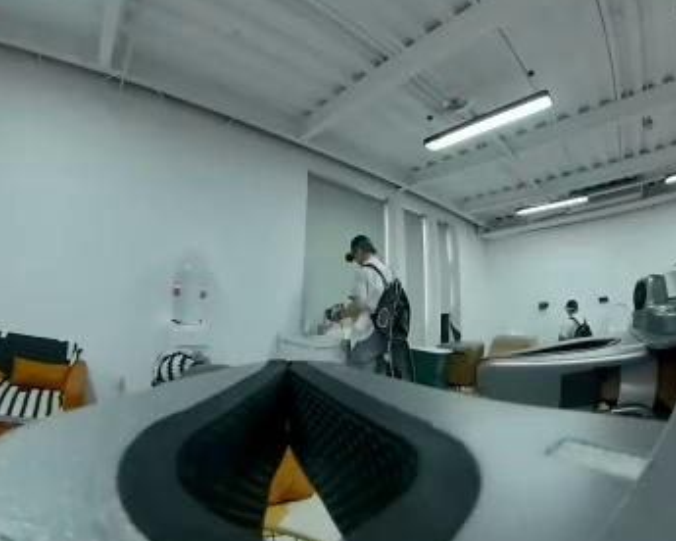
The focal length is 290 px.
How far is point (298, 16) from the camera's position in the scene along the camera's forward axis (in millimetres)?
1503

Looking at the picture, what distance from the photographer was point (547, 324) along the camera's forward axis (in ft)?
17.408

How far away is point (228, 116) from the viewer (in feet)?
7.829

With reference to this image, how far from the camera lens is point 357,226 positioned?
12.087ft

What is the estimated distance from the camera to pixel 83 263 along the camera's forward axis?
158.2cm

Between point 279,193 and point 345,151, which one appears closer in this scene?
point 279,193

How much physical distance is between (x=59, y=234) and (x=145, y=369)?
1.155 meters

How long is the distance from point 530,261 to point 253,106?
564.0cm

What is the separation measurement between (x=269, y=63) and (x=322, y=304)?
234.5 centimetres

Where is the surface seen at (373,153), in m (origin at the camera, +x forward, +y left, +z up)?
(3.498, -0.468, 1.417)

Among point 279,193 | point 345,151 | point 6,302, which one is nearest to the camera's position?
point 6,302

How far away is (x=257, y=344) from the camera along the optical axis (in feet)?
8.272

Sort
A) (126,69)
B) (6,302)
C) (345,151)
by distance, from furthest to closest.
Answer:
(345,151) > (126,69) > (6,302)

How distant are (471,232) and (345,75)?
453.7 centimetres

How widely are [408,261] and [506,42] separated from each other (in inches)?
122.57

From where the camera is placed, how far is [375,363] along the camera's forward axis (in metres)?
2.404

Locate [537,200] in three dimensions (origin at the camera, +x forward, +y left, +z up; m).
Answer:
(4.514, -3.329, 1.020)

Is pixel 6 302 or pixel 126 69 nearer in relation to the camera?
pixel 6 302

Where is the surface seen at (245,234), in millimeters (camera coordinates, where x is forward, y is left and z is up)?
(2493, 801, 308)

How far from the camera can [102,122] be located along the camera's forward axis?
5.329ft

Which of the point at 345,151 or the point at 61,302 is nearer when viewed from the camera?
the point at 61,302

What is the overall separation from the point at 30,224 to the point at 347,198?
3.210 meters

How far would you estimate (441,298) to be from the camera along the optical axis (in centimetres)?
511.7
